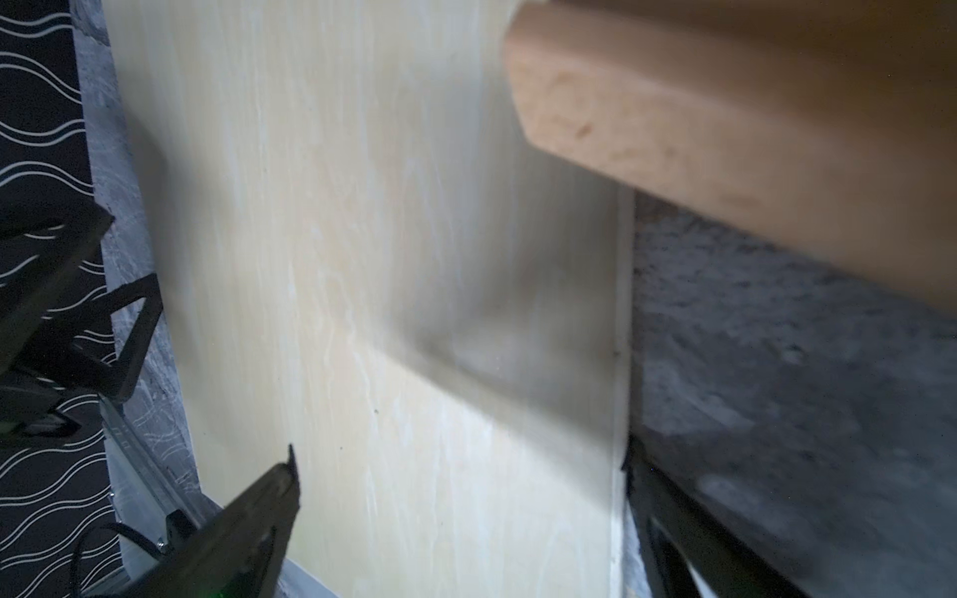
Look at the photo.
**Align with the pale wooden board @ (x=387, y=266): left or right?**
left

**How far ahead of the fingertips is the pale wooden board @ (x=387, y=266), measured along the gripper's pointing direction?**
2.0 inches

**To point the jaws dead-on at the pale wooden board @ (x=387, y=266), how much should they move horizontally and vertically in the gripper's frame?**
left by 1.1 inches, then up by 1.6 inches

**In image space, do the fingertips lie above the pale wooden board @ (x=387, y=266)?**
no

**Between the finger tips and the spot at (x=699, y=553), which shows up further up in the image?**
the finger tips

